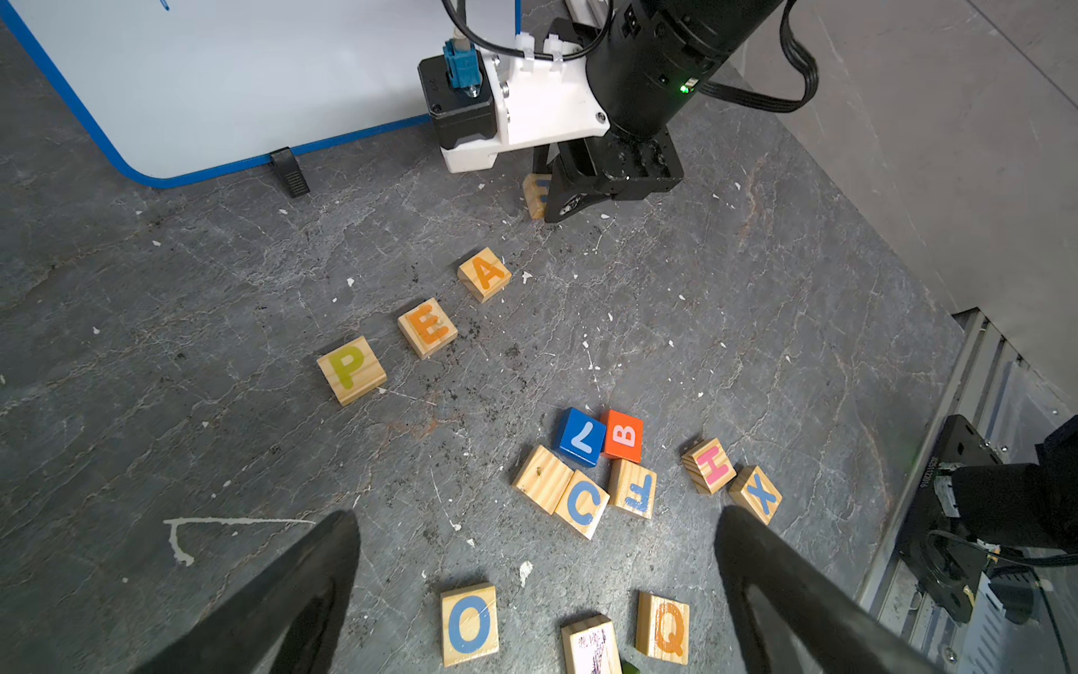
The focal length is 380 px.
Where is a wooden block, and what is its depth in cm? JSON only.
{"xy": [469, 605], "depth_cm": 20.8}
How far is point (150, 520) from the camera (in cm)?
19.1
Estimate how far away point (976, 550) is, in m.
0.332
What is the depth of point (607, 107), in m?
0.204
